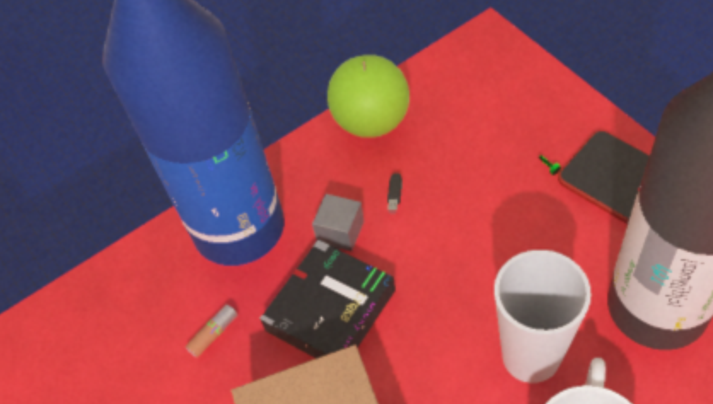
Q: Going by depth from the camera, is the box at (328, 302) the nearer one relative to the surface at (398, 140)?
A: yes
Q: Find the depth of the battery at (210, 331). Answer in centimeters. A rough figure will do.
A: 73
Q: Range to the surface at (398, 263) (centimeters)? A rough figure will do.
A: 76
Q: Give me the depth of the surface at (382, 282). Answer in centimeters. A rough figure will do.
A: 72
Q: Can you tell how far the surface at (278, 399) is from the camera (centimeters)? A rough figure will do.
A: 61
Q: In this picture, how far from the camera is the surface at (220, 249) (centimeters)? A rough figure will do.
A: 76
